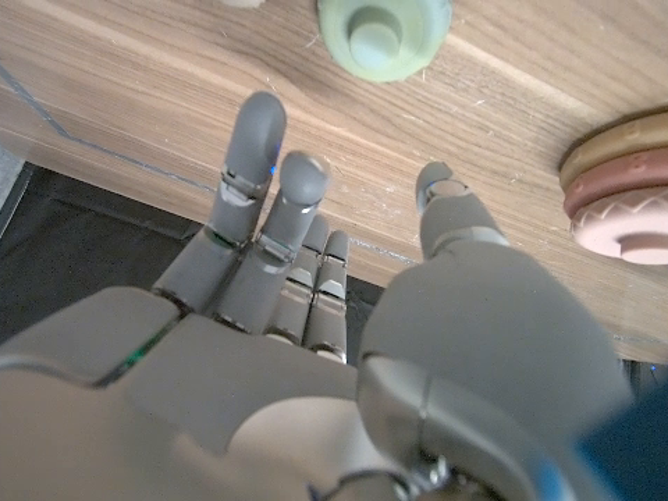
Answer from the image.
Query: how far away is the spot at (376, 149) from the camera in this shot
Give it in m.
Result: It's 0.276 meters away.
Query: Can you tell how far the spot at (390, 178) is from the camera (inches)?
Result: It's about 12.4 inches away.
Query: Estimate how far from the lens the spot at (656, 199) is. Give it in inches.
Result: It's 7.0 inches away.
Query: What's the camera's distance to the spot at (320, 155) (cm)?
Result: Estimated at 30.6 centimeters.
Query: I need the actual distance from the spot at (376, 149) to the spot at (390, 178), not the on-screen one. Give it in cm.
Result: Looks like 4.6 centimeters.
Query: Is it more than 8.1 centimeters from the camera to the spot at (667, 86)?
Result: Yep
